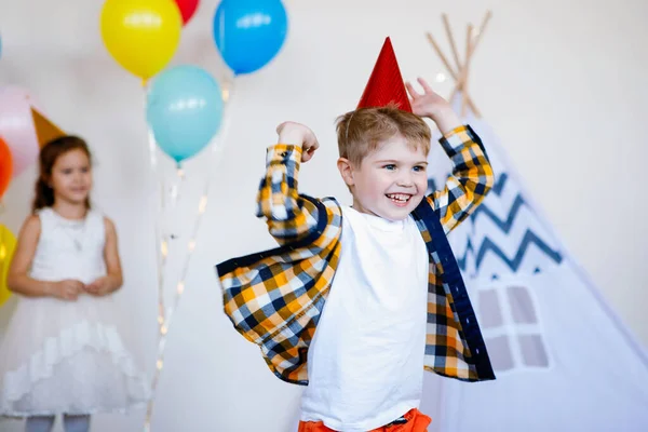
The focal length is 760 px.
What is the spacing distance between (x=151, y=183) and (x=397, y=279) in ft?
5.64

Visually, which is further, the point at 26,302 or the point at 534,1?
the point at 534,1

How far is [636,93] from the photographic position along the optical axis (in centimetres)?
331

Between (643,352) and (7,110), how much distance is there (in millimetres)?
2206

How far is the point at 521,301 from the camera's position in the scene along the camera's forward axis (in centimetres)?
255

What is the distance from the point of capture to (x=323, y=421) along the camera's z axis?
58.1 inches

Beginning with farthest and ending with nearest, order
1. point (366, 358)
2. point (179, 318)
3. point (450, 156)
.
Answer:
1. point (179, 318)
2. point (450, 156)
3. point (366, 358)

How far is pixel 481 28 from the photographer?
3.15 metres

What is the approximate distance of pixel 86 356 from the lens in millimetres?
2387

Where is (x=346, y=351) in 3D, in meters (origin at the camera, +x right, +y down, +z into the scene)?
(0.04, 0.26, 1.47)

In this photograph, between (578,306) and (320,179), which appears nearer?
(578,306)

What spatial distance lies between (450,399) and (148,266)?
1282 mm

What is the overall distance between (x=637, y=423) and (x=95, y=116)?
87.5 inches

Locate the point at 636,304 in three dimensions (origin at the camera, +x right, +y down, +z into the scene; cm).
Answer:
(135, 38, 330)

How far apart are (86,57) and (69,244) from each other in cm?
88

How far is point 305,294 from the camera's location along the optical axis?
148 cm

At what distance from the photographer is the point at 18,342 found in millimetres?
2393

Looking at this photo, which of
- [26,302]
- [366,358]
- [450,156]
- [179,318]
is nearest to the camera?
[366,358]

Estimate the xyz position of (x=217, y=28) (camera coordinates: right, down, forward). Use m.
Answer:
(-0.36, -0.63, 2.56)

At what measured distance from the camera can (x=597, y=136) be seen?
329cm

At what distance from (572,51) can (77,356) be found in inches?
91.8

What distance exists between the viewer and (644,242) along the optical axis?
3.30 meters

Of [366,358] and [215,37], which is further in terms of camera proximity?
[215,37]
